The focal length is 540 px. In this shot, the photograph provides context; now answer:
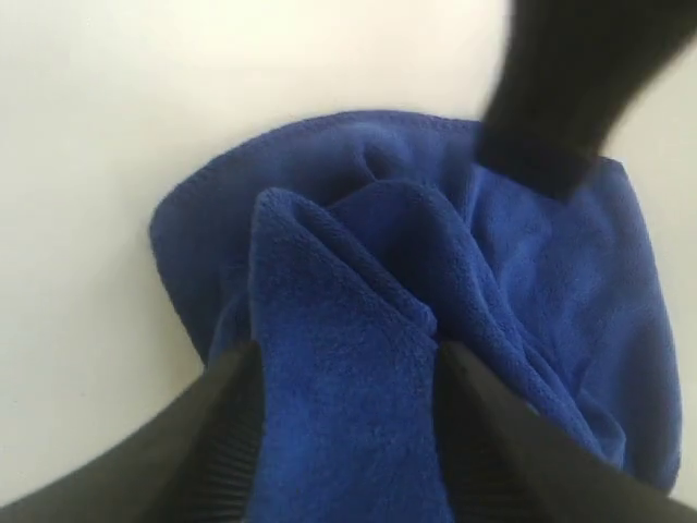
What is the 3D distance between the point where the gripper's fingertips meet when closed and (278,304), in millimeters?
47

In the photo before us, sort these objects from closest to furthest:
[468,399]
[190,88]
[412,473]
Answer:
[468,399]
[412,473]
[190,88]

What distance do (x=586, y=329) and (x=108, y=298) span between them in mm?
196

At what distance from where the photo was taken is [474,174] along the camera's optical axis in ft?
0.742

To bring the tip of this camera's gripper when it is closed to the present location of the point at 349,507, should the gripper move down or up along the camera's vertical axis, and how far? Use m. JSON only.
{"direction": "down", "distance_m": 0.048}

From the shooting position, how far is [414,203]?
0.198 m

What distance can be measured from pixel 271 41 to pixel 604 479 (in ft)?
0.620

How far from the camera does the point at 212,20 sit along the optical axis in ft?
0.675

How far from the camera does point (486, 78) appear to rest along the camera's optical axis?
0.234 meters

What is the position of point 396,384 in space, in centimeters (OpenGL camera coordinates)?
(1.5, -4.3, -15.9)

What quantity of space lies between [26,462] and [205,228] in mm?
103

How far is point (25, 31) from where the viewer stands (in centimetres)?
19.0

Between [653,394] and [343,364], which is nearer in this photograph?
[343,364]

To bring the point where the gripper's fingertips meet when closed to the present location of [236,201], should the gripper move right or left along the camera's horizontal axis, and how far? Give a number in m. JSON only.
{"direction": "left", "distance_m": 0.040}

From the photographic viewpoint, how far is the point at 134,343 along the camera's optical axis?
0.199 meters

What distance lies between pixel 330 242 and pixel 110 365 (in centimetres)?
9.6

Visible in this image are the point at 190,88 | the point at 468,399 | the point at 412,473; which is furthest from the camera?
the point at 190,88

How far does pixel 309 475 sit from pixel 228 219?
0.302ft

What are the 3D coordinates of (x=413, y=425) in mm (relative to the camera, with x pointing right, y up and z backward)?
(20, -55, -159)

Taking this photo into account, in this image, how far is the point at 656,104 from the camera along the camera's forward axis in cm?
25.9

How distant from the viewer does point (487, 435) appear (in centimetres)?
8.1

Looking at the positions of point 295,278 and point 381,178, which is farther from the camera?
point 381,178

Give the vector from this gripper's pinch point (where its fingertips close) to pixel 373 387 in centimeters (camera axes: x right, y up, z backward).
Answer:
(0.8, -1.2, -3.9)

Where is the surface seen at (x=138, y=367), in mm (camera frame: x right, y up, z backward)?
(-77, -47, -199)

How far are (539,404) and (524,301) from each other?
0.063 meters

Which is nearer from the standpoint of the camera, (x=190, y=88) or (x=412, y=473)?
(x=412, y=473)

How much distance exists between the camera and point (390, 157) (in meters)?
0.214
